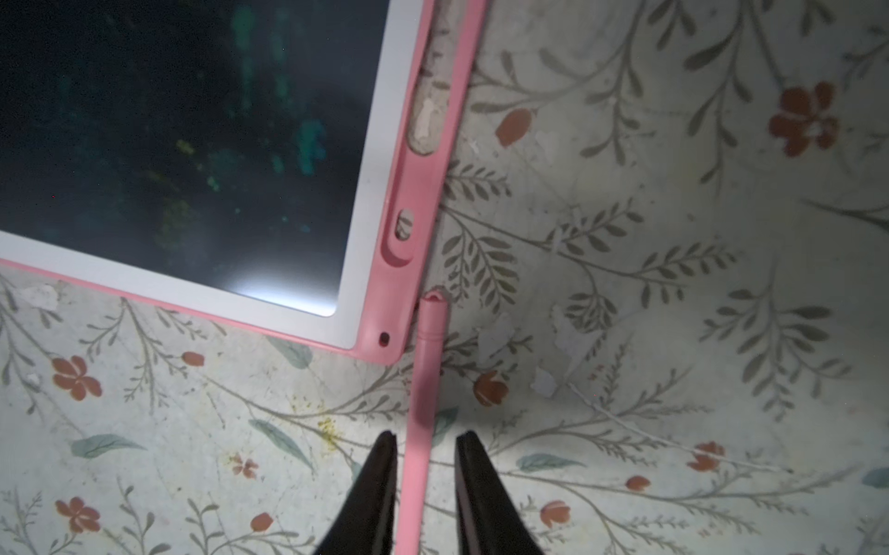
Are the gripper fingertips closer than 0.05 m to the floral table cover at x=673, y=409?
no
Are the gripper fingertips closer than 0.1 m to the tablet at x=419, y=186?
yes
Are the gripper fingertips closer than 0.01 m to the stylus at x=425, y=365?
no
